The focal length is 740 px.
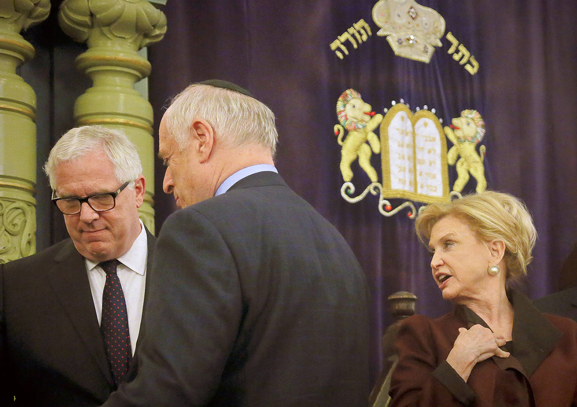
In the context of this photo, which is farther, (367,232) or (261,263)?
(367,232)

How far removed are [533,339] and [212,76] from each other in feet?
8.64

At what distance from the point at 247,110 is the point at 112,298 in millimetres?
838

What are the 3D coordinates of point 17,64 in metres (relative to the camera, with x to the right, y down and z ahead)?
(-1.37, -0.70, 3.74)

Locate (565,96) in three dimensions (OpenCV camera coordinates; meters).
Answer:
(2.13, -0.82, 5.69)

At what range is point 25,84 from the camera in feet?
12.1

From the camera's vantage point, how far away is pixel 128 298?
238 centimetres

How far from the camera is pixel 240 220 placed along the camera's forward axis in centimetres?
163

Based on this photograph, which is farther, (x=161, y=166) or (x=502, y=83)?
(x=502, y=83)

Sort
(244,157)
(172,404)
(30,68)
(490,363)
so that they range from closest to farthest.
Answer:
(172,404), (244,157), (490,363), (30,68)

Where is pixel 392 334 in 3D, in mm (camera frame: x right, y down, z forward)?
(525, 660, 3724)

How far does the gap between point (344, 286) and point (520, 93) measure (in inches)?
167

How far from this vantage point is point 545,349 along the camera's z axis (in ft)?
8.74

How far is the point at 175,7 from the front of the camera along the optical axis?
4.56 meters

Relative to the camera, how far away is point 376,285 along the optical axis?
16.1 ft

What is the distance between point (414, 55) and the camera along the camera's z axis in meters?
5.24

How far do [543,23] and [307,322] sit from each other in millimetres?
4824

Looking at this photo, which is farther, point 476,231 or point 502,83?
point 502,83

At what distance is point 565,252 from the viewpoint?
5417 millimetres

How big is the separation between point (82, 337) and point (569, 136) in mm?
4472

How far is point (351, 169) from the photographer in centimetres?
497

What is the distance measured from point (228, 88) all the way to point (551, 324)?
159 centimetres

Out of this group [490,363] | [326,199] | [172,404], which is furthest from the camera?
[326,199]
